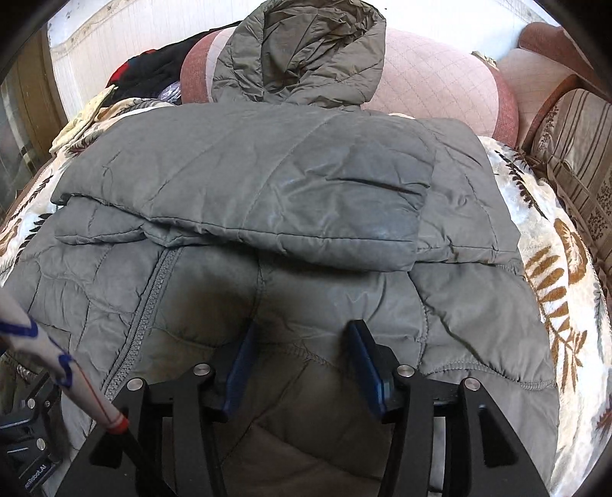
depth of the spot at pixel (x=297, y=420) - 8 cm
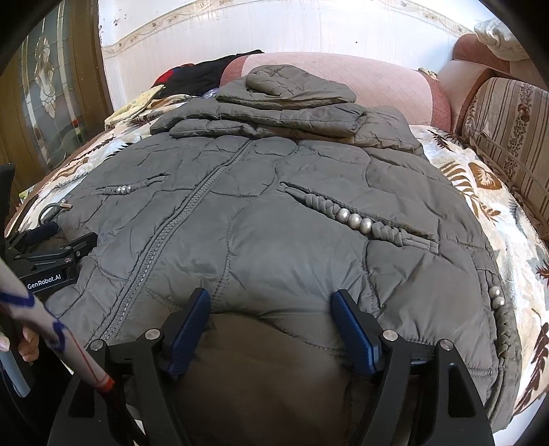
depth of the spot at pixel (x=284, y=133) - 27 cm
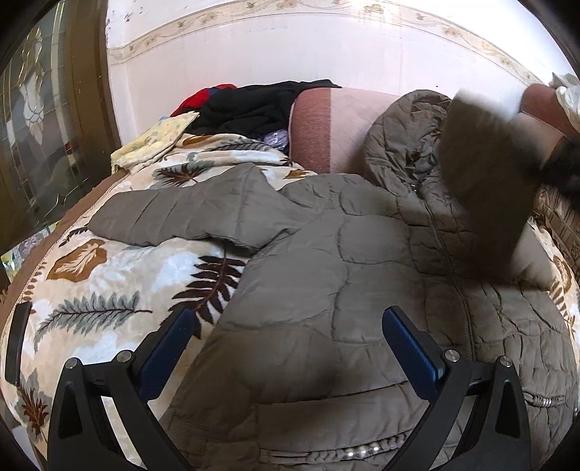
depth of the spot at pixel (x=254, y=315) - 19 cm
